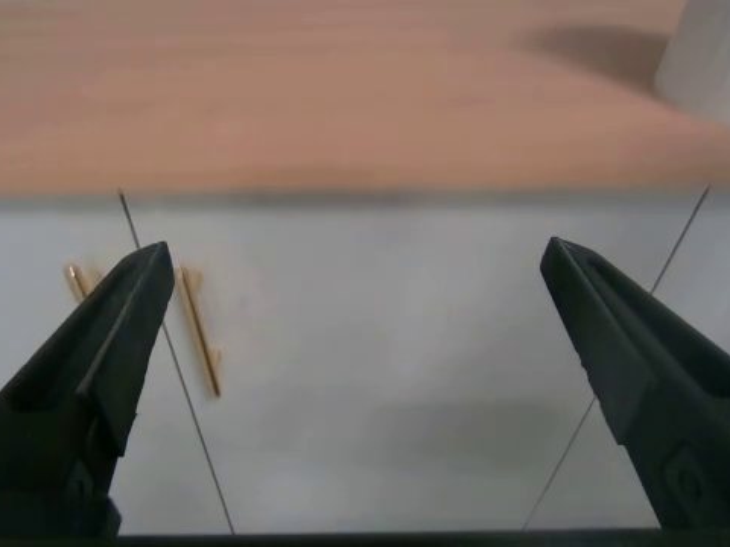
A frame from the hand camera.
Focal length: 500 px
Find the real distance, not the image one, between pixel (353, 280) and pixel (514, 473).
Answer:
approx. 39.8cm
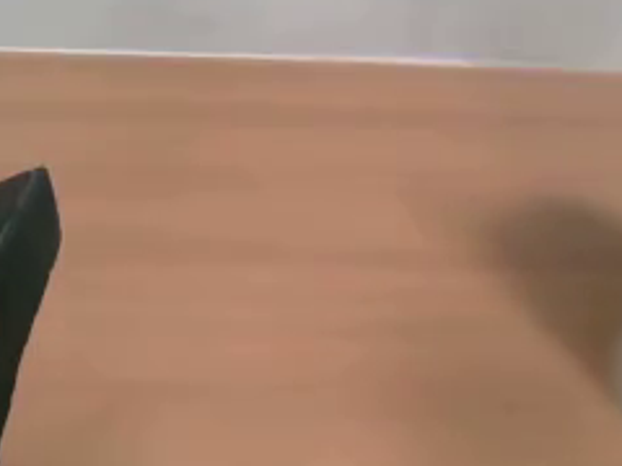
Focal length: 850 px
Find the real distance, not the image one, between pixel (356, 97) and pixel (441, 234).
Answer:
approx. 23.8cm
